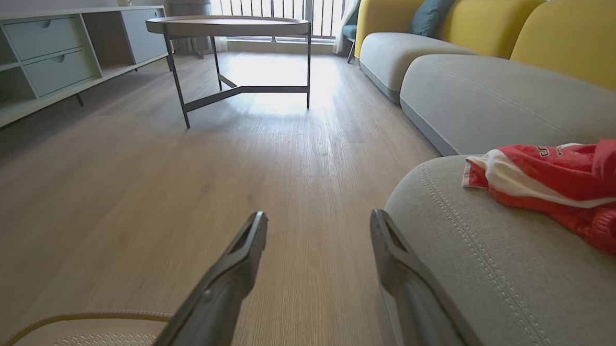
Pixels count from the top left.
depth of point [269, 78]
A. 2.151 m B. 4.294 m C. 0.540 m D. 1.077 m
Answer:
A
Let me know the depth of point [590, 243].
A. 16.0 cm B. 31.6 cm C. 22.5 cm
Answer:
C
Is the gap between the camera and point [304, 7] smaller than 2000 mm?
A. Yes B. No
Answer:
B
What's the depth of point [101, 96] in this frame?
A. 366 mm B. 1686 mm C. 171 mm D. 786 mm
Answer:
B
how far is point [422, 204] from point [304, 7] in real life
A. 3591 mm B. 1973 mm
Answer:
A
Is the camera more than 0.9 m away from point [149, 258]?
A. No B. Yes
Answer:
A
